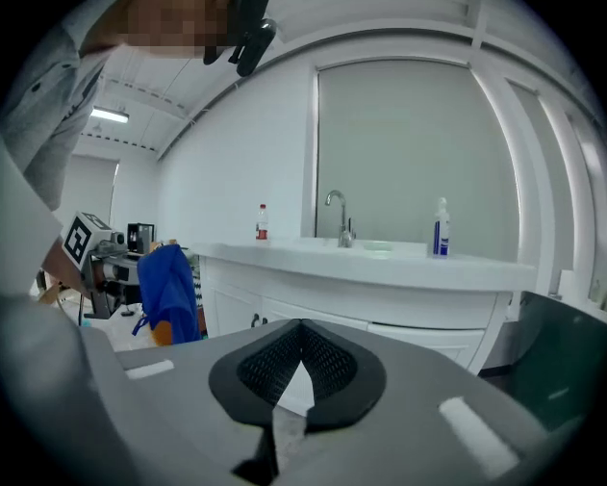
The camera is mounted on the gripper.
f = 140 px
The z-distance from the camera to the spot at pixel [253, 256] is 0.342 m.
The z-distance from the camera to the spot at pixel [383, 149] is 0.807 m.
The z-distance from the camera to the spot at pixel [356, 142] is 0.877 m.
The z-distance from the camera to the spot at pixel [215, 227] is 1.240 m.
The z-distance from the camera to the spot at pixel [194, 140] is 1.585 m.
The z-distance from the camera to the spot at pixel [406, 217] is 0.775 m.
